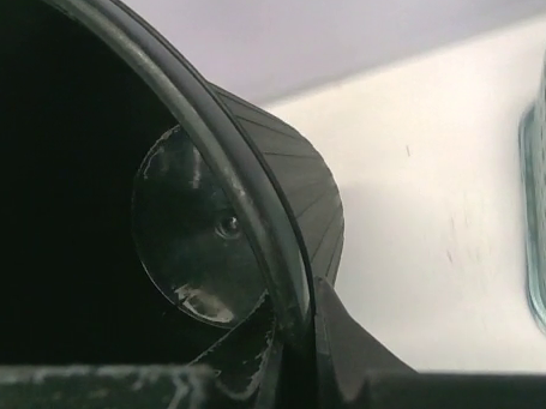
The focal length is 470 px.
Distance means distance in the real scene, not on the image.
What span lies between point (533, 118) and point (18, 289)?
1.706 ft

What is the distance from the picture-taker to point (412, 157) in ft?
1.866

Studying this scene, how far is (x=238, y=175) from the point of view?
0.314 ft

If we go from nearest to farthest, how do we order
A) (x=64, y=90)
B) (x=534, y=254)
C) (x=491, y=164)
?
(x=64, y=90) → (x=534, y=254) → (x=491, y=164)

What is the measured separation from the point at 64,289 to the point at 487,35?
0.580 meters

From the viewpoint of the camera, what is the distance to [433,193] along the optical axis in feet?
1.761

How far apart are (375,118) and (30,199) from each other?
1.589 feet

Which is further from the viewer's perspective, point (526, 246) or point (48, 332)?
point (526, 246)

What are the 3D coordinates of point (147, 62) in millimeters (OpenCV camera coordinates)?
(-25, -28, 97)

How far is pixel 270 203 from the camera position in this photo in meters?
0.100

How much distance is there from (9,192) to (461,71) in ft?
1.774

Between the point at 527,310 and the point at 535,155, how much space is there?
0.165 metres

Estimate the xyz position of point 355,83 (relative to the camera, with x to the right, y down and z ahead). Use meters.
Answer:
(0.116, -0.169, 0.654)

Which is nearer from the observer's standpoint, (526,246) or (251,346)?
(251,346)

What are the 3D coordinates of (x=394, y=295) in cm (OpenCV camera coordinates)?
(13.6, 10.2, 51.1)

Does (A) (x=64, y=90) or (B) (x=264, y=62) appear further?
(B) (x=264, y=62)

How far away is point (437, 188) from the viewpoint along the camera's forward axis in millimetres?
537

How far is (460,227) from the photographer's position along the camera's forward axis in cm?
50.6

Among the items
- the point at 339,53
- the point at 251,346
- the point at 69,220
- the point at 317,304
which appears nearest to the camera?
the point at 251,346

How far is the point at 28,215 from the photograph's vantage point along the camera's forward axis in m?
0.214

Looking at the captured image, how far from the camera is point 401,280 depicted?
1.688ft

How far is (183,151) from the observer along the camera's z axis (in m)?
0.235

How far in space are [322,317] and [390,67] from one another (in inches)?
23.40
